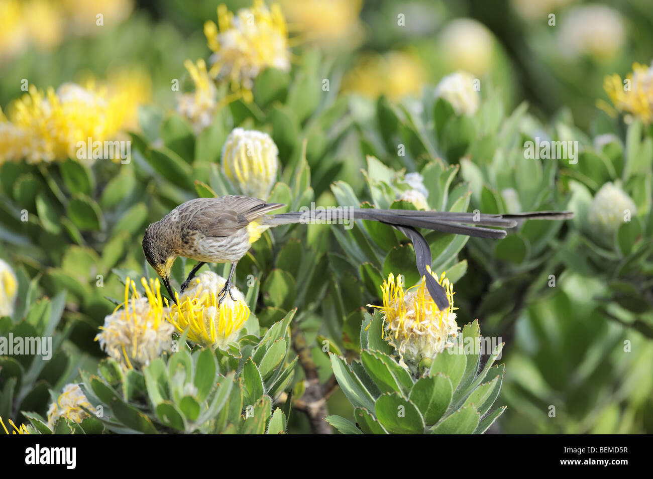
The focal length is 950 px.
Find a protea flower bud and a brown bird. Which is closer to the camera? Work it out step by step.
Protea flower bud: at (417, 320), depth ~ 76.2 cm
Brown bird: at (254, 218), depth ~ 84.0 cm
Compare the depths: 76.2 < 84.0
Answer: protea flower bud
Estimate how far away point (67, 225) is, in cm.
101.3
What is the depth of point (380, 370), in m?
0.739
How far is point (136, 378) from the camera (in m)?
0.715
